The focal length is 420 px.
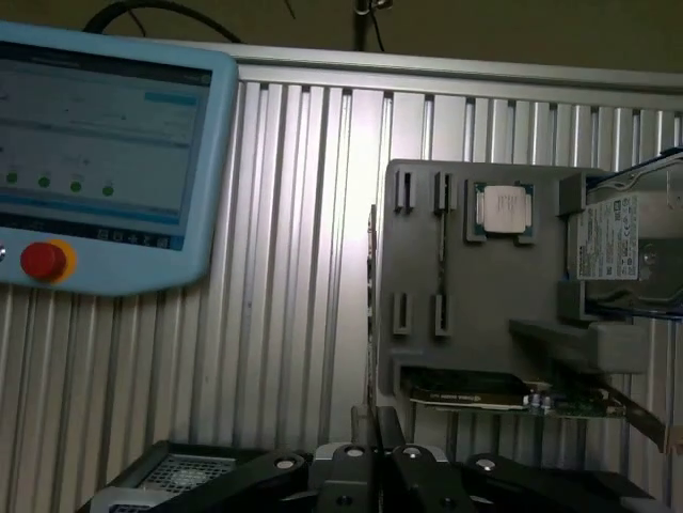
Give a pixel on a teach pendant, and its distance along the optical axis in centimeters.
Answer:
(101, 159), 36.8 centimeters

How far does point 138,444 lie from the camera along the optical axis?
15.00 inches

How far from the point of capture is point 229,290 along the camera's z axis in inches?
15.44

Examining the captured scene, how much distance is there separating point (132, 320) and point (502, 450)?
0.364 m

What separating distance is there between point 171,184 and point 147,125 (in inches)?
2.30

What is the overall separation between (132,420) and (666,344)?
19.83 inches

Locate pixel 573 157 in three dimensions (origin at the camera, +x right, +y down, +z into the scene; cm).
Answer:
(22.3, -10.0, 39.9)

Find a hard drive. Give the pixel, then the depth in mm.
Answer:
[625,245], 298 mm

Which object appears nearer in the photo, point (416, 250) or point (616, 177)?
point (616, 177)

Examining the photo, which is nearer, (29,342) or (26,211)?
(26,211)

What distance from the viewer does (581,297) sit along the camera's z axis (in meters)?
0.344

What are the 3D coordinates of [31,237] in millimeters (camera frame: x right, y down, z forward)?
(-265, -20, 356)

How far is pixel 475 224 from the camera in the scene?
378mm

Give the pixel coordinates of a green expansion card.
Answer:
(495, 392)

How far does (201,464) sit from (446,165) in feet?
1.122

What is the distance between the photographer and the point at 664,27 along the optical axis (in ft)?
4.247

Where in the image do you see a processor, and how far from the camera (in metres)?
[505,208], 0.375 metres

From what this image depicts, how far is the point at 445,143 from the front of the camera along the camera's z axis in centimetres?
40.0

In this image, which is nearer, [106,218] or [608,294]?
[608,294]

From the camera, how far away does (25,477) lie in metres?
0.378

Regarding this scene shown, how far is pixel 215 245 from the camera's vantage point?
394mm
